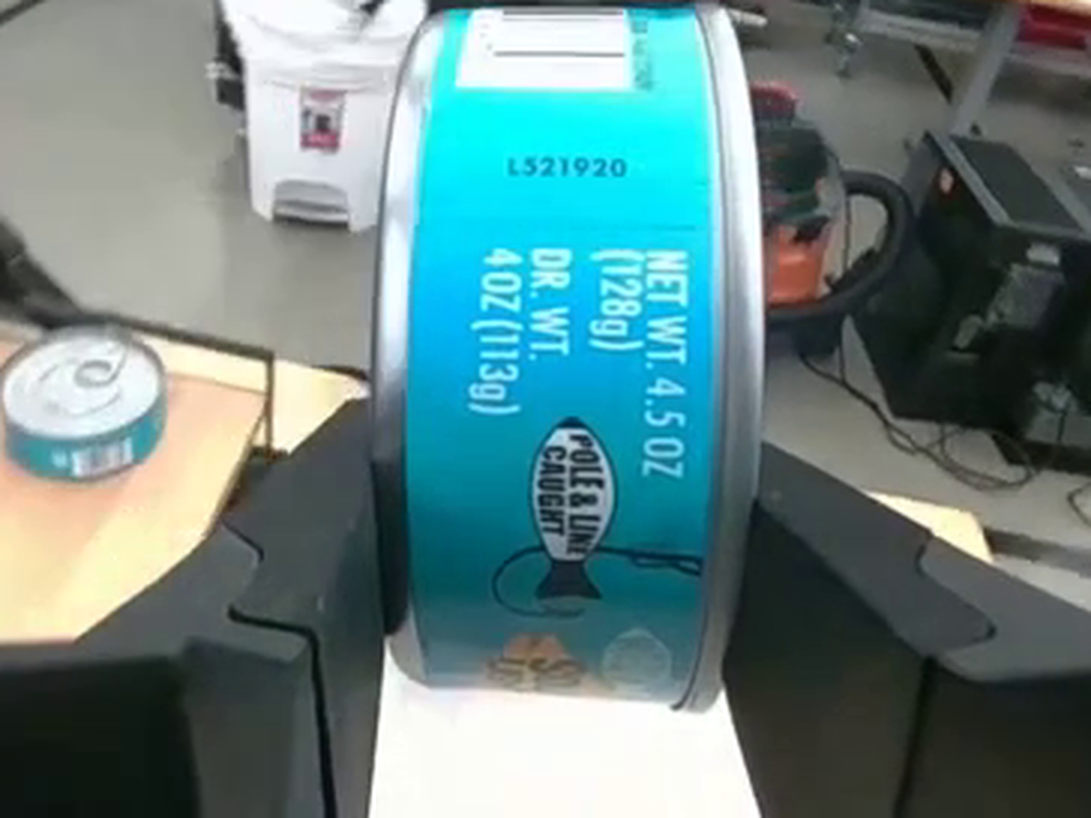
0.07 metres: is the teal-labelled tin located at 570,214 wider than that?
no
What is the distance between the camera and the teal-labelled tin located at 570,214, in meters? Roughly is fine.
Depth: 0.09 metres.
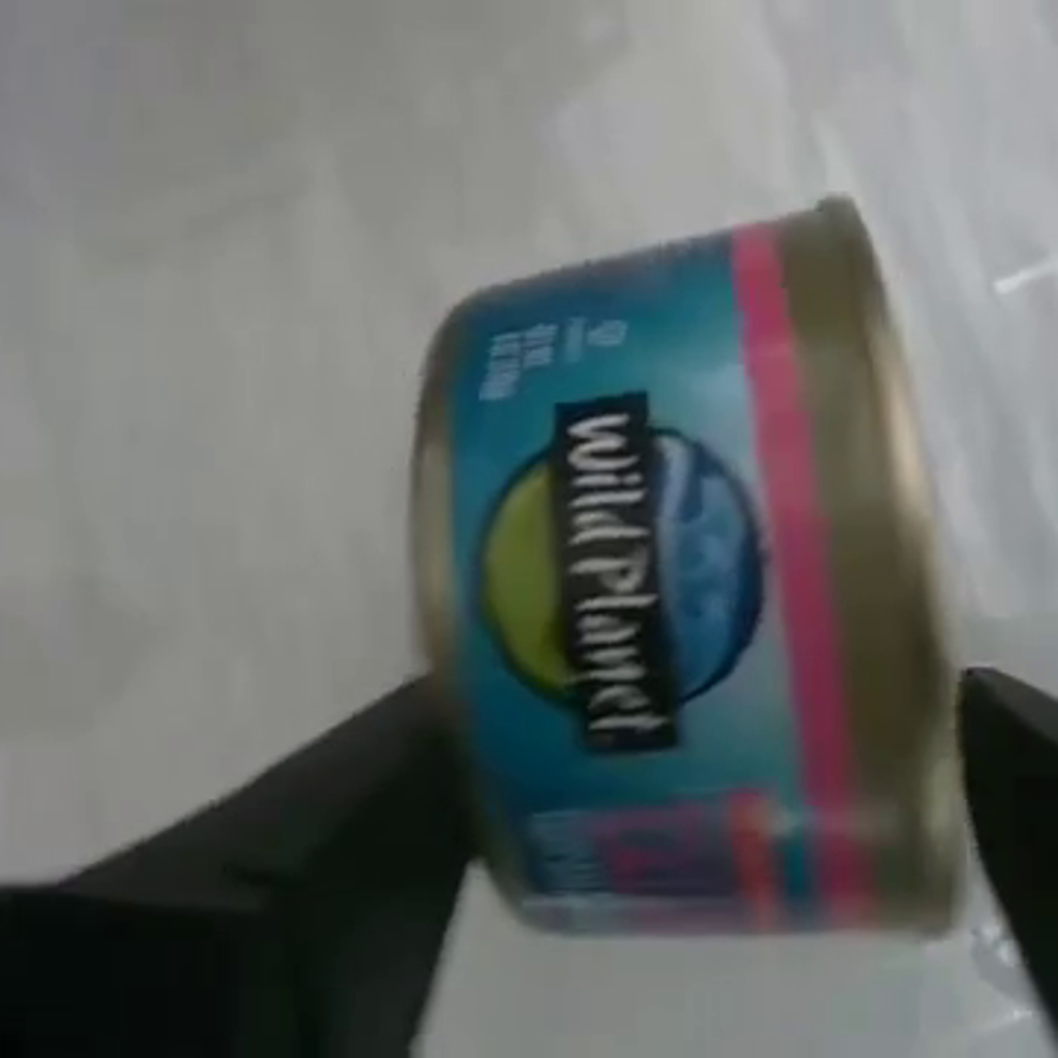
0.086 metres: is the tin located at 674,512 wider than that?
no
What is the distance between the camera and the tin located at 674,512, in meters? Roughly is fine.
Depth: 0.08 metres.
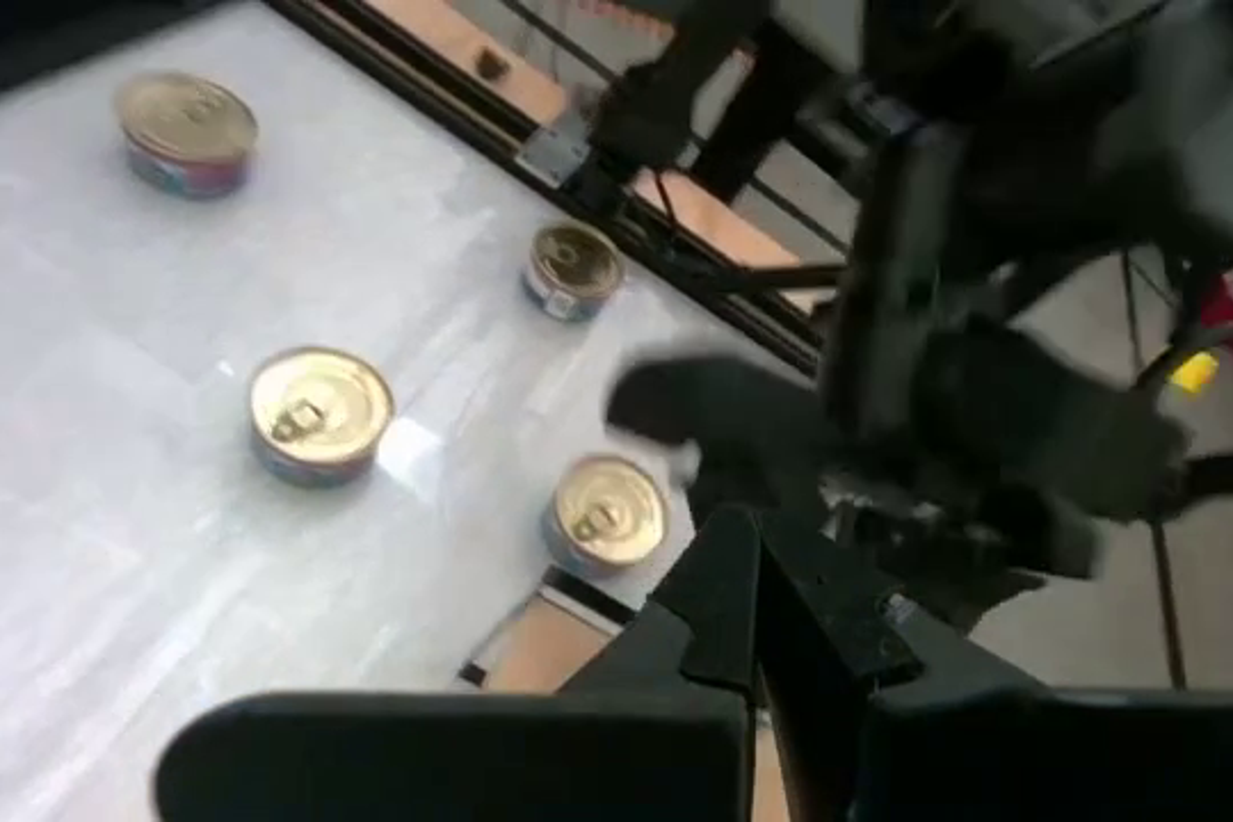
0.1 metres: is the gold-lidded tin located at 571,270 wider than that?
no
What is the distance between the camera and the gold-lidded tin located at 571,270, in meters? Roughly is fine.
Depth: 0.65 metres.
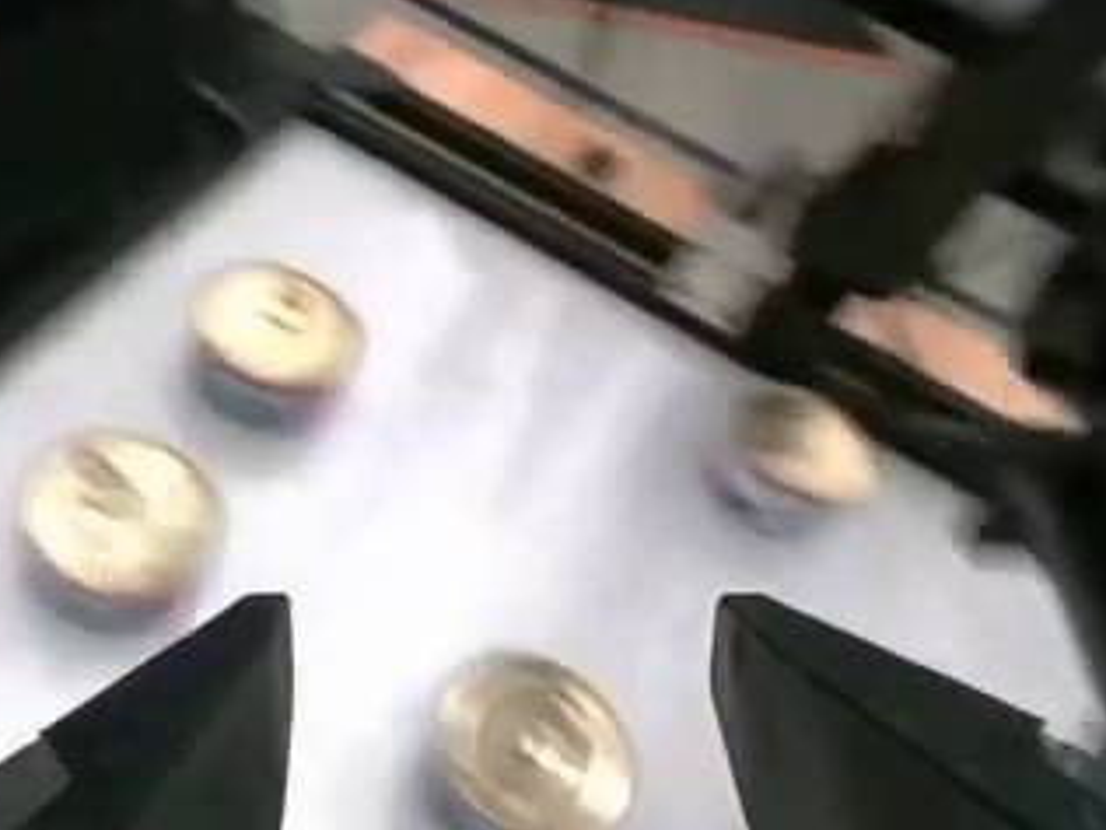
0.06 metres: is the silver-lidded tin located at 117,495 wider than that?
yes
What is the distance between the camera and the silver-lidded tin located at 117,495, in meters? Roughly is fine.
Depth: 0.52 metres.
